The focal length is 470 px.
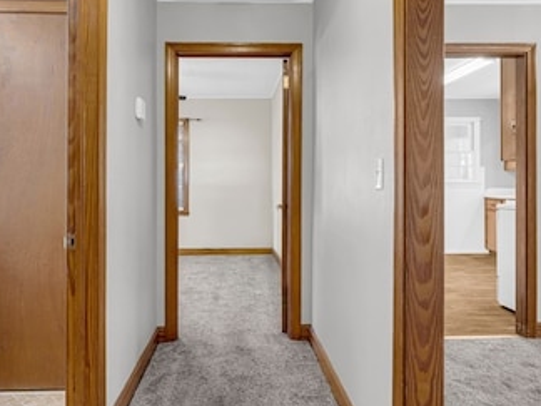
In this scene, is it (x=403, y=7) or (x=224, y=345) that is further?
(x=224, y=345)

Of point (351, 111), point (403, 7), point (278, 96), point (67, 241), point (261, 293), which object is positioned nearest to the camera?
point (403, 7)

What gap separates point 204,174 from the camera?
7031 mm

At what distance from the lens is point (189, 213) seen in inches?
275

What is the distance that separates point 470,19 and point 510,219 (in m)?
1.70

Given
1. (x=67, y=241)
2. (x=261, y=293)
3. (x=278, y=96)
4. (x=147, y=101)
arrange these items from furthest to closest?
(x=278, y=96), (x=261, y=293), (x=147, y=101), (x=67, y=241)

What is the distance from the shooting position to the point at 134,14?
2440 millimetres

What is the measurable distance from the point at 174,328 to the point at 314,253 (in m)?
1.10

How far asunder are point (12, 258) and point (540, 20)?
148 inches

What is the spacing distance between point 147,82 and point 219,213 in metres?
4.29

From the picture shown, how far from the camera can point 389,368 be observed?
5.37ft

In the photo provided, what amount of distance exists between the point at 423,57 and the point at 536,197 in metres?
2.44

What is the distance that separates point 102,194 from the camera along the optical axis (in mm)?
1868

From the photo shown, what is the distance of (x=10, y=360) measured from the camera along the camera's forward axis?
2431 millimetres

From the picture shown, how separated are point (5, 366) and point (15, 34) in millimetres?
1726

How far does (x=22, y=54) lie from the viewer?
2339 millimetres

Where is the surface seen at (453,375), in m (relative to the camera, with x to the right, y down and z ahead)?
(1.04, 0.98, 2.80)

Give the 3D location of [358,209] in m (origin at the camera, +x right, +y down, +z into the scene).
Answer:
(0.38, 0.03, 2.07)

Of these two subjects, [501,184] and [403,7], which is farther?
[501,184]

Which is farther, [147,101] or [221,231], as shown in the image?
[221,231]

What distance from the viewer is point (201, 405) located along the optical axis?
233 centimetres

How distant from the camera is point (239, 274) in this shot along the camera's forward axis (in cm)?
557

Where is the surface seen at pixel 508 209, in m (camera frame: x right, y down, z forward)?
(2.00, 0.05, 4.08)
